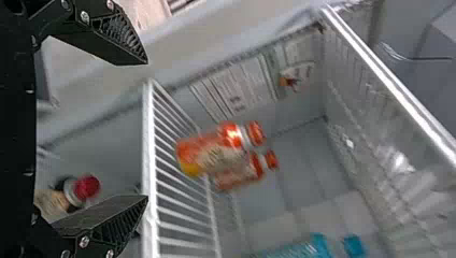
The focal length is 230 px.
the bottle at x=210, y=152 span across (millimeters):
57
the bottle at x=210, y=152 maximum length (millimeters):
129
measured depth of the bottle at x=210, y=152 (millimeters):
336
